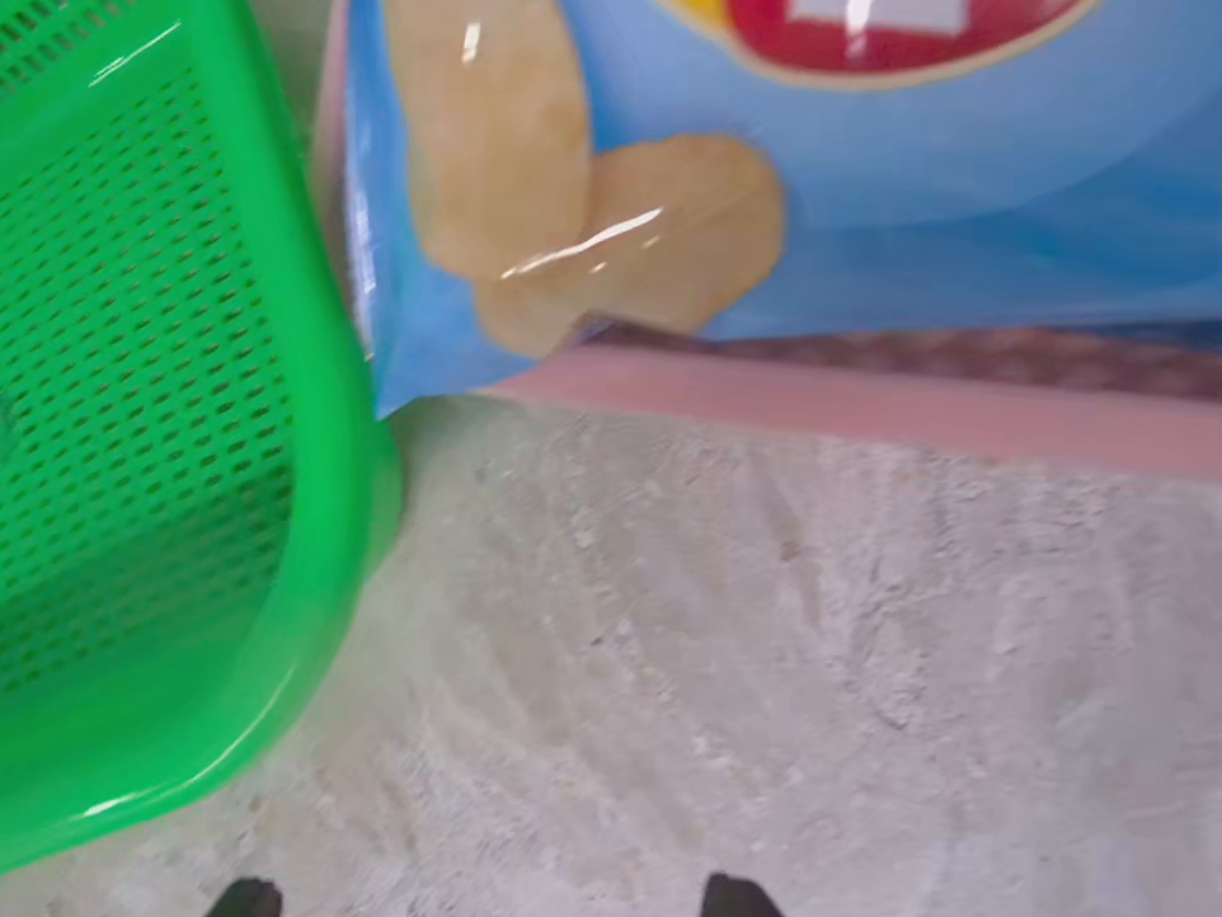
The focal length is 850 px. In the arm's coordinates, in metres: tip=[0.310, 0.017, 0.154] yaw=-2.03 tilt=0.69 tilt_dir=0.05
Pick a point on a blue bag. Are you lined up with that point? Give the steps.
Blue bag: at (1023, 19)
Going straight down, the gripper lands at: (695, 702)
Offset right in the picture ≈ 0.059 m
Offset up in the picture ≈ 0.095 m
Picture right, in the arm's axes = (cos(yaw), sin(yaw)) = (cos(-2.03), sin(-2.03)) = (-0.443, -0.896)
Picture up, in the arm's axes = (-sin(yaw), cos(yaw)) = (0.896, -0.443)
Move = offset right * picture right + offset up * picture up = 0.059 * (-0.443, -0.896) + 0.095 * (0.896, -0.443) = (0.059, -0.095) m
Target = tip + move = (0.310, 0.017) + (0.059, -0.095) = (0.369, -0.078) m
Distance to move = sqrt(0.059^2 + (-0.095)^2) = 0.112 m
Lined up (within 0.02 m)? 0.112 >= 0.02, so no
